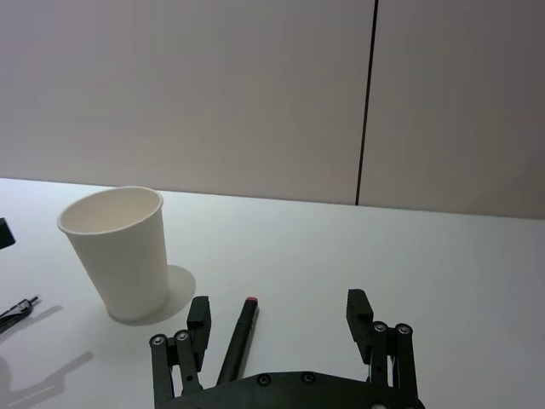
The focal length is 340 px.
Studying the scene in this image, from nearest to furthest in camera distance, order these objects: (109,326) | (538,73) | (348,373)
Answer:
(348,373) → (109,326) → (538,73)

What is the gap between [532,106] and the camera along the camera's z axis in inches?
15.68

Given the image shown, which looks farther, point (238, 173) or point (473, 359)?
point (238, 173)

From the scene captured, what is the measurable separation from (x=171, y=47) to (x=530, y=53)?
44.0 cm

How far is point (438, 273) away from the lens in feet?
1.27

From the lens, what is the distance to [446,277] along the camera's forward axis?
384mm

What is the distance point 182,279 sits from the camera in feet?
1.27

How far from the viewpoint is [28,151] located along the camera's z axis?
1.983 feet

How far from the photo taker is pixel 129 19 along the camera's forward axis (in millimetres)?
453

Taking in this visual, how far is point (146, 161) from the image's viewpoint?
56.9 cm

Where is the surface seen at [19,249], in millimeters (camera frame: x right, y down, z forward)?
(-338, 60, 449)

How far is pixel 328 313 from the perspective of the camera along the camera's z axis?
1.135 ft

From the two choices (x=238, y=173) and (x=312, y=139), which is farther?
(x=238, y=173)

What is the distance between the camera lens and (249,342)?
0.32 meters

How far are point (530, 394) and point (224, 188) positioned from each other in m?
0.45

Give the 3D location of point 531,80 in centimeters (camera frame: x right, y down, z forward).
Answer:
(30.4, -14.4, 38.5)

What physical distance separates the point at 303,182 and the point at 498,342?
313mm

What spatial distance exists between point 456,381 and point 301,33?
1.330ft

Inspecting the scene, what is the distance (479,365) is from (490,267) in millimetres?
144

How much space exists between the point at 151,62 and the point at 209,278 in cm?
31.8

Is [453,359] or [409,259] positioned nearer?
[453,359]

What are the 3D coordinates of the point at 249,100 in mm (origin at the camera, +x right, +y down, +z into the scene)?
(-28, -148, 476)

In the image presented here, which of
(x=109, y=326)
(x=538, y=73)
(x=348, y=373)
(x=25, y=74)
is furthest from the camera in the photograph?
(x=25, y=74)
